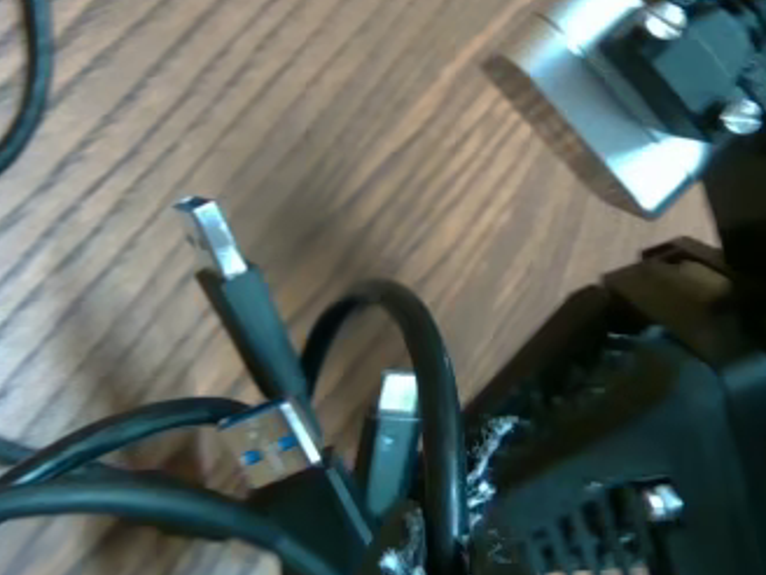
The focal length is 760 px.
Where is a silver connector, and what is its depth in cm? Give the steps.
Pixel: (265, 438)
Edges: (233, 457), (308, 430)
Size in pixels = √((308 - 233)² + (457 - 430)²) = 80 px
Real size ≈ 1.4 cm
Distance from the camera = focal length × real size / size in pixels = 760 × 1.4 / 80 = 13.3 cm
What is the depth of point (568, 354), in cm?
15.8
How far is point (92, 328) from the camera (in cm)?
16.6
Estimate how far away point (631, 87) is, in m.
0.12
